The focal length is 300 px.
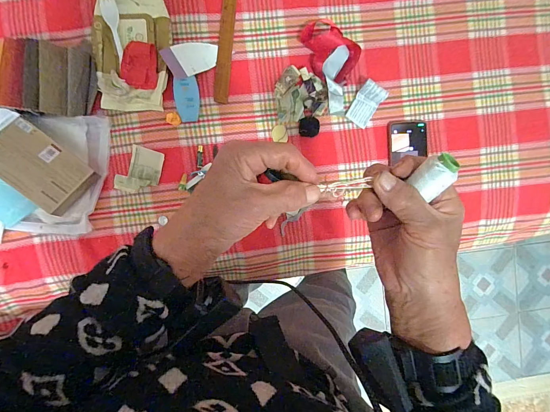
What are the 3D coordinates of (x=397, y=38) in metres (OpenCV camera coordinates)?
(0.246, -0.335, 0.594)

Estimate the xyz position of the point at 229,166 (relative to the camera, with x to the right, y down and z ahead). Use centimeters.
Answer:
(-3.5, -3.1, 23.3)

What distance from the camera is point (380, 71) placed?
1.967ft

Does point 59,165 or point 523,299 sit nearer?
point 59,165

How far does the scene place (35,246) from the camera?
55.3cm

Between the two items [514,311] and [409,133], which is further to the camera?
[514,311]

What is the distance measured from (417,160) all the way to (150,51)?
1.658 feet

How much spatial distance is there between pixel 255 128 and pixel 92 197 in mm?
336

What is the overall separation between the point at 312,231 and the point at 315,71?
1.043 feet

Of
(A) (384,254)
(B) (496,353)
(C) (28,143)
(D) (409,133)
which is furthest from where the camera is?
(B) (496,353)

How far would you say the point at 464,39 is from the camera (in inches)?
23.82

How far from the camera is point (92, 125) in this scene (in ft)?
1.82

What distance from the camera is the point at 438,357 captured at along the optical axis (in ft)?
0.85

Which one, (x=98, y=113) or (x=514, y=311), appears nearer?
(x=98, y=113)

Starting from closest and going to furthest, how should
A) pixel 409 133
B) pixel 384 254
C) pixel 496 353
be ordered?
pixel 384 254 < pixel 409 133 < pixel 496 353

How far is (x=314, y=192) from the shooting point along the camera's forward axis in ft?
0.84

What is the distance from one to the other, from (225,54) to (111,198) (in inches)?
13.83

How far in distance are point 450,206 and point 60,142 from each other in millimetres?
614

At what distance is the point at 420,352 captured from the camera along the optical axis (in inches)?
10.40

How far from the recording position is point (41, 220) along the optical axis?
0.56 m

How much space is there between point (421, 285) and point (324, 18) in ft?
1.80

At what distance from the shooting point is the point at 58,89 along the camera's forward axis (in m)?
0.53

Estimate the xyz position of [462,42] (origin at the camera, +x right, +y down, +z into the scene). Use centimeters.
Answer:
(38.4, -33.4, 60.5)
